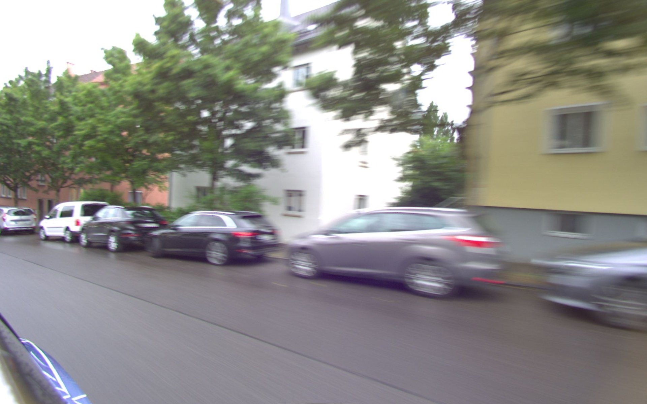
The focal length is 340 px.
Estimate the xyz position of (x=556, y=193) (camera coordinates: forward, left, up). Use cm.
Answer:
(919, -652, 19)

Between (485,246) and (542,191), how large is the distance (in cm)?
572

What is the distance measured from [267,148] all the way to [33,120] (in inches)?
686

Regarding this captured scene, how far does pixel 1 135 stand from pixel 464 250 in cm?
2536

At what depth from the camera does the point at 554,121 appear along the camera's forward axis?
9400 millimetres

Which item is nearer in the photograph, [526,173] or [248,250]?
[248,250]

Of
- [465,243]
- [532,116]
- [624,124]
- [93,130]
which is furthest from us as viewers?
[93,130]

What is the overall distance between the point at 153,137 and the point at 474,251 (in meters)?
14.8

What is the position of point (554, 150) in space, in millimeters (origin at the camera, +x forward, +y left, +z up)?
(9366, -6565, 1348)

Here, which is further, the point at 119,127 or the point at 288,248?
the point at 119,127

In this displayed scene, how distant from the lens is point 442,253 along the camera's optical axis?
5348mm

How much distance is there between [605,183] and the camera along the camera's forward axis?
8.53 meters

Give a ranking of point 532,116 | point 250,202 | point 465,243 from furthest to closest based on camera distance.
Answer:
1. point 250,202
2. point 532,116
3. point 465,243

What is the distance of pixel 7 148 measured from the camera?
23.1 meters

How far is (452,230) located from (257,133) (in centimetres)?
915

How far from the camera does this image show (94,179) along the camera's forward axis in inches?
879

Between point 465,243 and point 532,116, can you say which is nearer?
point 465,243

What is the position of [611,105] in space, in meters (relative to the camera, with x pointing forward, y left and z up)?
(8.47, -7.39, 2.33)

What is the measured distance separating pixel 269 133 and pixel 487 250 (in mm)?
8425

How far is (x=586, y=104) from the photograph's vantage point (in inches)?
348

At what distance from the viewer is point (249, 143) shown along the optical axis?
11.3 metres

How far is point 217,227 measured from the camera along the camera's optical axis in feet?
29.6

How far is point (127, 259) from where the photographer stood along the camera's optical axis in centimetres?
1001
